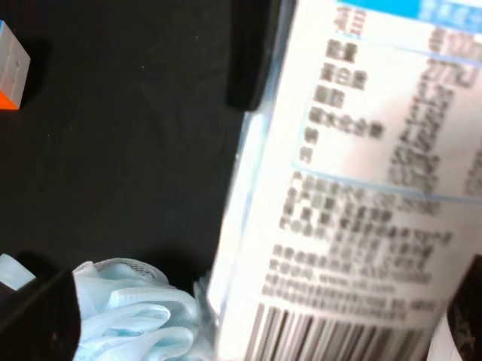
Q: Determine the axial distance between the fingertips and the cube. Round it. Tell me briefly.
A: 12 inches or so.
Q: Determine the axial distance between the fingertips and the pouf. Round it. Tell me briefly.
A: 5 inches or so.
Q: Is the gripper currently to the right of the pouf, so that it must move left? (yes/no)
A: Yes
